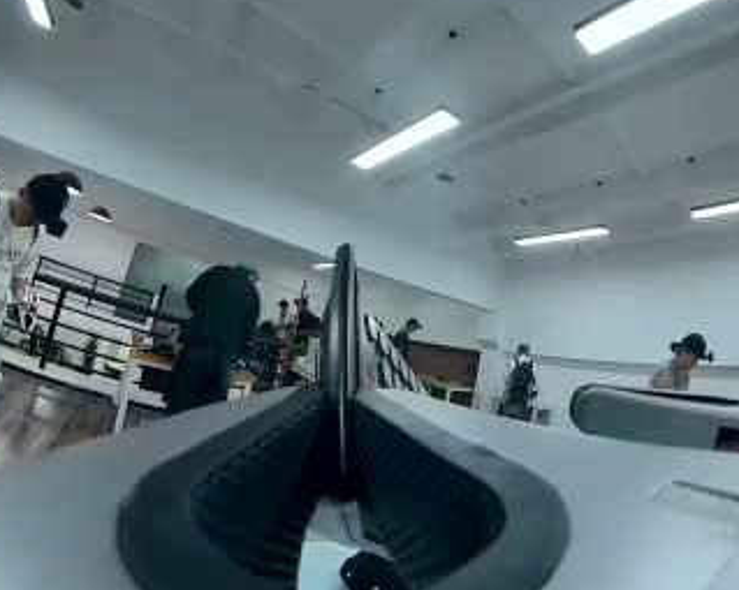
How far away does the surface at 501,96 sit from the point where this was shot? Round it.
Along the camera's viewing axis, the surface at 501,96 is 281 cm out.
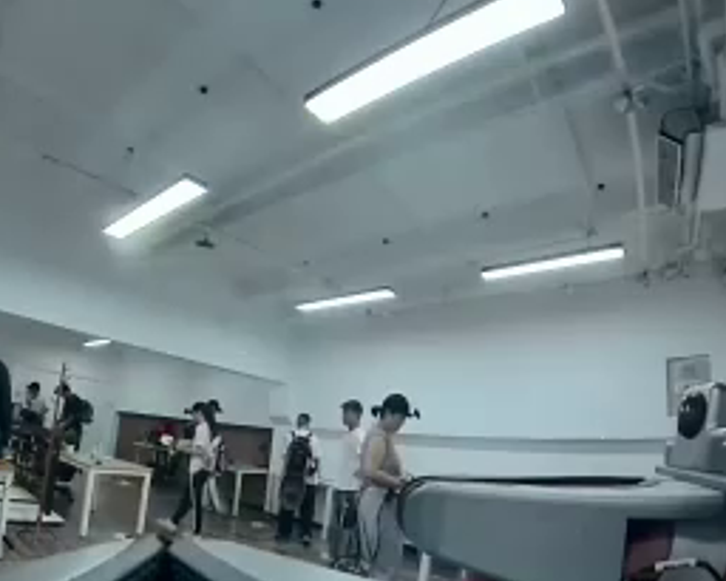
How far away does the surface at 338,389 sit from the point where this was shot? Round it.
Along the camera's viewing axis, the surface at 338,389 is 634 cm out.
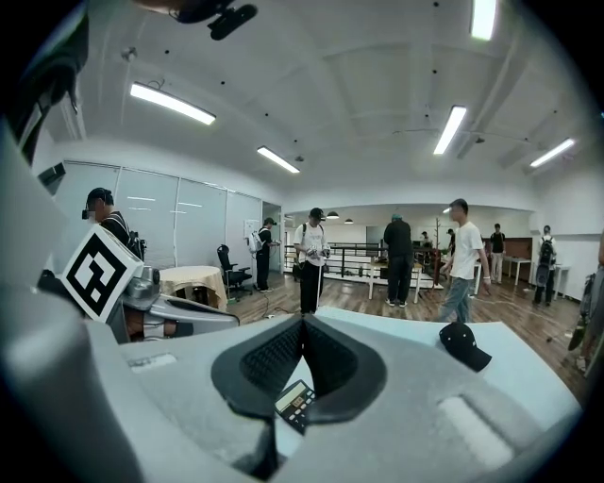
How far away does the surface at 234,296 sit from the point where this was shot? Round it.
Along the camera's viewing axis, the surface at 234,296 is 273 cm out.
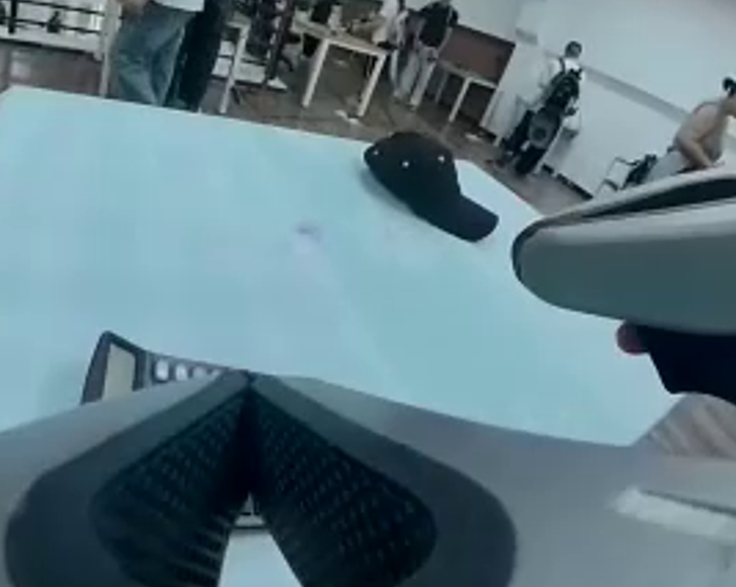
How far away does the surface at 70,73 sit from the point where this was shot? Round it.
Along the camera's viewing axis, the surface at 70,73 is 221 cm out.
